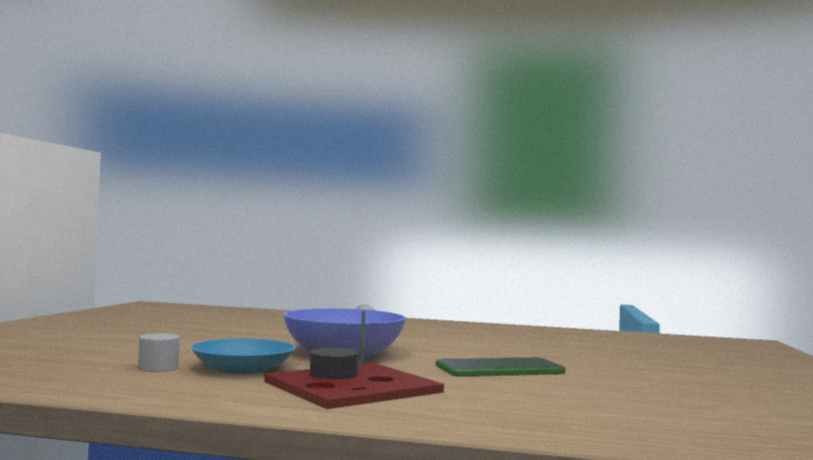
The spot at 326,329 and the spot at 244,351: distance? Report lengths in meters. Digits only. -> 0.100
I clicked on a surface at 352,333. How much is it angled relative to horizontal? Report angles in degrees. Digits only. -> 69
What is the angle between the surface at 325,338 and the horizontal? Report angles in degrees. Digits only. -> 60
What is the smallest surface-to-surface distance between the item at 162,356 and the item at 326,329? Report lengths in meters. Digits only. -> 0.133
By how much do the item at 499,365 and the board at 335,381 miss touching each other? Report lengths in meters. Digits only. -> 0.062
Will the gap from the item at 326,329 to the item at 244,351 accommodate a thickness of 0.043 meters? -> no
